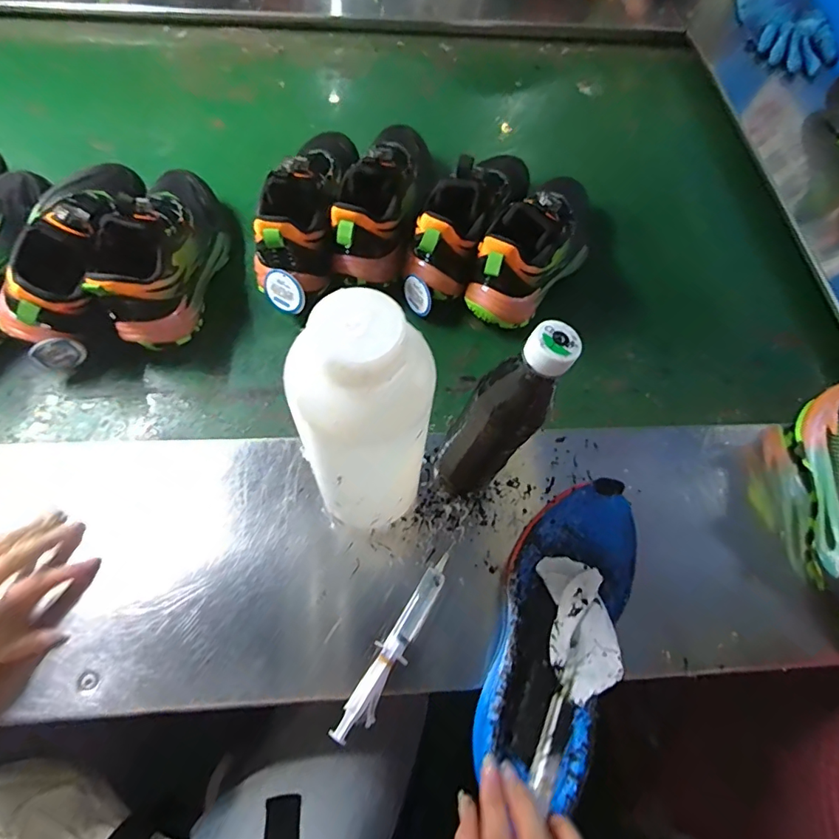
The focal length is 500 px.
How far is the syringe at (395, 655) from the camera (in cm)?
42.6
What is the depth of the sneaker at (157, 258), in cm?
57.7
